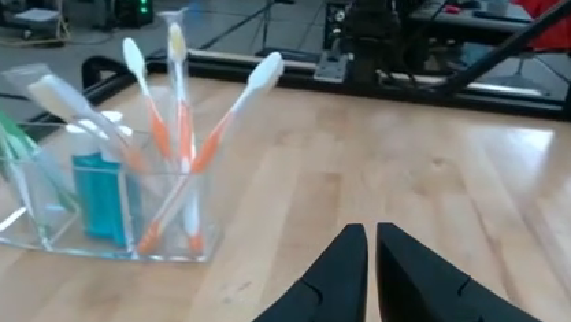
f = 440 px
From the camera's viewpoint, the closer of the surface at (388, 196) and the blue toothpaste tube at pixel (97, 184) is the blue toothpaste tube at pixel (97, 184).
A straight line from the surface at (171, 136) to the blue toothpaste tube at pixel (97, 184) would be 63 mm long.
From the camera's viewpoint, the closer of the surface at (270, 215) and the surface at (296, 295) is the surface at (296, 295).
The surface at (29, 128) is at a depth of 515 mm.
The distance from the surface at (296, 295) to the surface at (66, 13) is 5011 mm.
